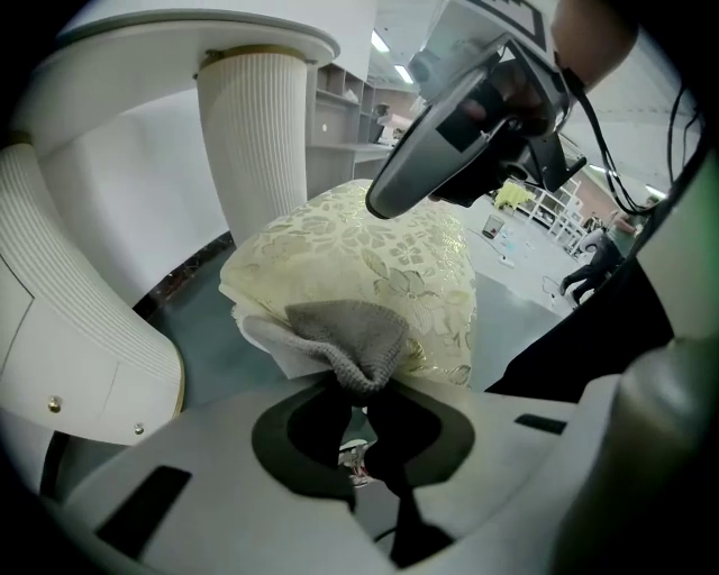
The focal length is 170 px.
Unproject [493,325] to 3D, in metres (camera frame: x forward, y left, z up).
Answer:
(0.642, -0.616, -0.166)

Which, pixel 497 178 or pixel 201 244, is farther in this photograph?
pixel 201 244

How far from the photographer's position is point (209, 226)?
63.2 cm

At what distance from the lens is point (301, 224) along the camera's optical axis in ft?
0.59

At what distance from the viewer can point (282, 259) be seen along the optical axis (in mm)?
141

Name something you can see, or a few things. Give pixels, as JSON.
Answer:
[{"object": "bunched grey cloth", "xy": [349, 336]}]

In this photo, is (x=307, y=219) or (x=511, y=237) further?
(x=511, y=237)

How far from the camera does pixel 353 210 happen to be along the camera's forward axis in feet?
0.69

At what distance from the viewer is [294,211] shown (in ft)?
0.66

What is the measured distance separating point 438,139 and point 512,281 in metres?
2.05

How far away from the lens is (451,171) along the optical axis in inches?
2.96

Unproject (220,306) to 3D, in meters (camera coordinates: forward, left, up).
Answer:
(0.561, 0.530, -0.069)

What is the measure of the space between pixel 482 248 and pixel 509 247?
680mm

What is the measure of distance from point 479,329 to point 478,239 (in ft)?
5.68

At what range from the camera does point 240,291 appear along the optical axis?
0.14m

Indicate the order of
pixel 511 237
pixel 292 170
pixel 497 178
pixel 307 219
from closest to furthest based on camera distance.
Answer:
pixel 497 178
pixel 307 219
pixel 292 170
pixel 511 237

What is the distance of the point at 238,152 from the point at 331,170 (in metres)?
0.77

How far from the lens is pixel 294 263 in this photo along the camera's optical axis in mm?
140
